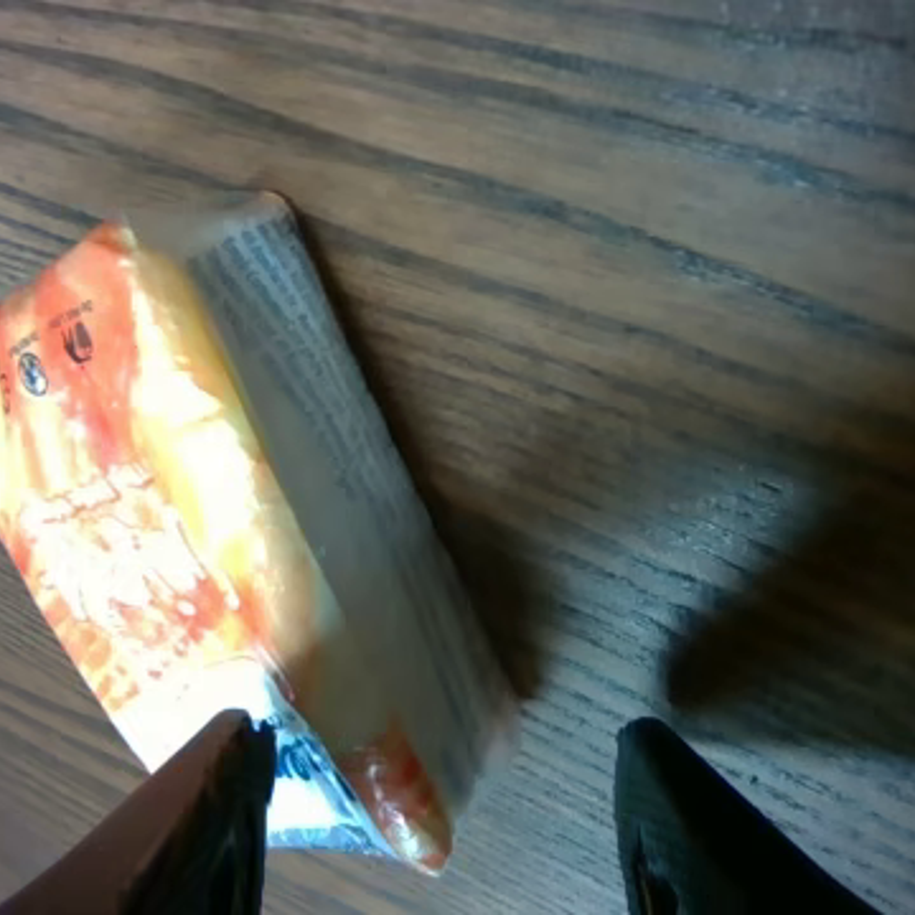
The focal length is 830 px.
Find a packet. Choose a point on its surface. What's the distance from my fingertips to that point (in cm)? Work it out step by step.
Where the fingertips would meet: at (458, 756), depth ≈ 9.5 cm
Packet: at (148, 402), depth ≈ 7.8 cm
Forward = object depth - fingertip depth = 7.8 - 9.5 = -1.7 cm
Right of the fingertips ≈ -2.9 cm
Down from the fingertips ≈ -4.0 cm
Distance = √(forward² + right² + down²) = √((-1.7)² + (-2.9)² + (-4.0)²) = 5.2 cm
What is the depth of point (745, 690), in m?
0.092
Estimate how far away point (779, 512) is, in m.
0.080
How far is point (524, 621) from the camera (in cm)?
10.3
